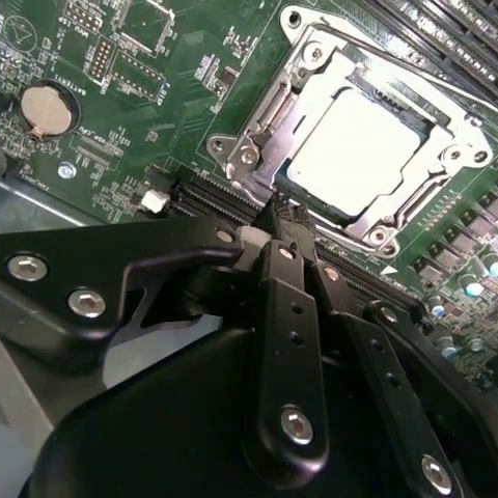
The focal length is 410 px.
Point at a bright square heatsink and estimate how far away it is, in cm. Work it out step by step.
Pixel: (350, 163)
Endpoints: (324, 201), (388, 112)
Size in pixels = sqrt((388 - 324)^2 + (201 - 112)^2) = 110 px
True size ≈ 4.3 cm
Depth = focal length * true size / size in pixels = 410 * 4.3 / 110 = 16.0 cm
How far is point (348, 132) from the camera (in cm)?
15.9
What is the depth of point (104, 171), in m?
0.183
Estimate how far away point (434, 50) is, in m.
0.147
